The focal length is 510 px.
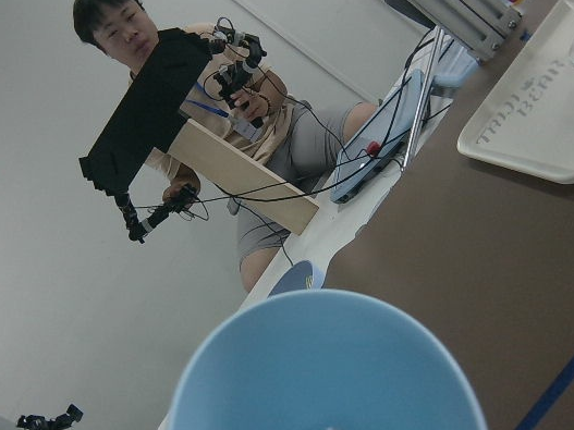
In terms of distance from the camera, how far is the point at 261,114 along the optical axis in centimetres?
136.9

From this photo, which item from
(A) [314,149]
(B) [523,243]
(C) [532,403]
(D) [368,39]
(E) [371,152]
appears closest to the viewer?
(C) [532,403]

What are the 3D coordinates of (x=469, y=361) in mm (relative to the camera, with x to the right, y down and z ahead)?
(134, 107, 372)

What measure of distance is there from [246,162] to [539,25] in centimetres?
76.7

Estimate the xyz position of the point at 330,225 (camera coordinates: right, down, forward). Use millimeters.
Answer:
(96, 24, 1122)

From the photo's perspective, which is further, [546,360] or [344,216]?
[344,216]

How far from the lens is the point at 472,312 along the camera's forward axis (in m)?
0.40

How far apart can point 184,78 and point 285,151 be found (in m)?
0.50

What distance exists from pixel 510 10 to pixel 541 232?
350 mm

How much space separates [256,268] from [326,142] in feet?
1.34

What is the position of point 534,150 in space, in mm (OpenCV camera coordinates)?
(216, -56, 442)

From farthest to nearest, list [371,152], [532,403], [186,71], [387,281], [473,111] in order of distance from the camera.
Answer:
[186,71]
[371,152]
[473,111]
[387,281]
[532,403]

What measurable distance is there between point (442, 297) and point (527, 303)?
0.311ft

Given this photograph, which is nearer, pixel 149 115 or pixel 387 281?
pixel 387 281

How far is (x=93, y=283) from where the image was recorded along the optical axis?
8.022ft

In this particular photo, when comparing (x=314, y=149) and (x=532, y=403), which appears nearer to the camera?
(x=532, y=403)

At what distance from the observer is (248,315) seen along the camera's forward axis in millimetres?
196

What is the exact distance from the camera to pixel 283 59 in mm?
2380

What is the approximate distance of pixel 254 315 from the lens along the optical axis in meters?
0.20

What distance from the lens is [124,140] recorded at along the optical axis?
117.4 cm

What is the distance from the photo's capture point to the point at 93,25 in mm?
1459

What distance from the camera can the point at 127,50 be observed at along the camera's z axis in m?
1.50

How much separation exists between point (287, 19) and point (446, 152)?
1939 mm
